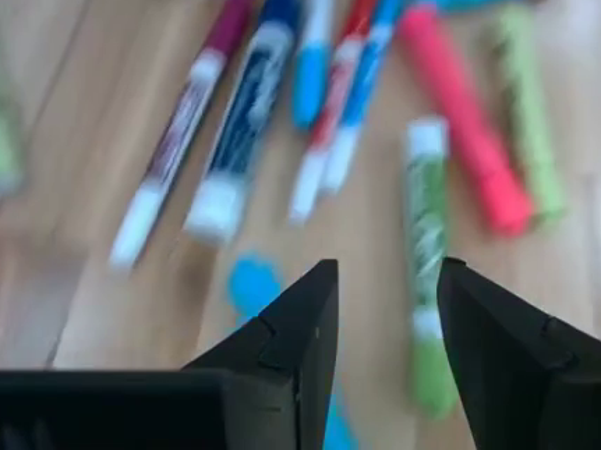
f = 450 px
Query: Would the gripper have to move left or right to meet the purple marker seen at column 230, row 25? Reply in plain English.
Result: It's left for the purple marker seen at column 230, row 25.
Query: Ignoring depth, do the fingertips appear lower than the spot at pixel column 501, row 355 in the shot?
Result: No.
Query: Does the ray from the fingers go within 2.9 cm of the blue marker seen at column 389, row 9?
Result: no
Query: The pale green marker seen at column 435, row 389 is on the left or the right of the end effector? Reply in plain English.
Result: Looks like right.
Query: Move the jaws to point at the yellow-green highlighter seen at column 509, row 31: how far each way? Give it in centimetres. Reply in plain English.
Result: It needs 7.5 cm right and 6.0 cm up.
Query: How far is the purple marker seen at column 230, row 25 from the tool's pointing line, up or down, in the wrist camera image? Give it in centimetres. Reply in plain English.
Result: 6.1 cm up in the wrist view.
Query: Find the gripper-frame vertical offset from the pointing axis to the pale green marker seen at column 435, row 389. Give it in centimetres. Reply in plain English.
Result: The gripper should go 6.6 cm down.
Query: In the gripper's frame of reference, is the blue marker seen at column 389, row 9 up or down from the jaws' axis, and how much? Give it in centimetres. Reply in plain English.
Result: Move the gripper 7.0 cm up.
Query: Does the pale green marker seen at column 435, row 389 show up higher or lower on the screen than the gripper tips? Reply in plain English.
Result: In the picture, the pale green marker seen at column 435, row 389 appears lower than the gripper tips.
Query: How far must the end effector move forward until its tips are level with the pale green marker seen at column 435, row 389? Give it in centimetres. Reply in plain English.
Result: Roughly 3.7 cm.
